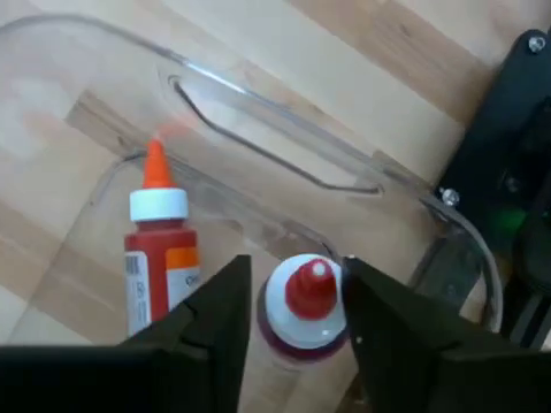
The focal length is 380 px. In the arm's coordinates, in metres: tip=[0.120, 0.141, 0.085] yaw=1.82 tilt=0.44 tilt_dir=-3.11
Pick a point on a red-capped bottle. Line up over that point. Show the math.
Red-capped bottle: pixel (299, 308)
Going straight down, the gripper lands at: (299, 271)
Error right in the picture: about -0.001 m
Error up in the picture: about -0.010 m
Picture right, in the arm's axes = (cos(yaw), sin(yaw)) = (cos(1.82), sin(1.82)) = (-0.247, 0.969)
Picture up, in the arm's axes = (-sin(yaw), cos(yaw)) = (-0.969, -0.247)
Move = error right * picture right + error up * picture up = -0.001 * (-0.247, 0.969) + (-0.010) * (-0.969, -0.247) = (0.010, 0.002) m
Target = tip + move = (0.120, 0.141) + (0.010, 0.002) = (0.130, 0.143) m
Distance to move = sqrt(0.010^2 + 0.002^2) = 0.010 m
Lined up to begin with (within 0.02 m)? 0.010 < 0.02, so yes
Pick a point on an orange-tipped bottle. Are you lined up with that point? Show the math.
Orange-tipped bottle: pixel (161, 239)
Going straight down, the gripper lands at: (299, 271)
Error right in the picture: about -0.051 m
Error up in the picture: about 0.008 m
Picture right, in the arm's axes = (cos(yaw), sin(yaw)) = (cos(1.82), sin(1.82)) = (-0.247, 0.969)
Picture up, in the arm's axes = (-sin(yaw), cos(yaw)) = (-0.969, -0.247)
Move = error right * picture right + error up * picture up = -0.051 * (-0.247, 0.969) + 0.008 * (-0.969, -0.247) = (0.005, -0.051) m
Target = tip + move = (0.120, 0.141) + (0.005, -0.051) = (0.125, 0.090) m
Distance to move = sqrt(0.005^2 + (-0.051)^2) = 0.051 m
Lined up (within 0.02 m)? 0.051 >= 0.02, so no
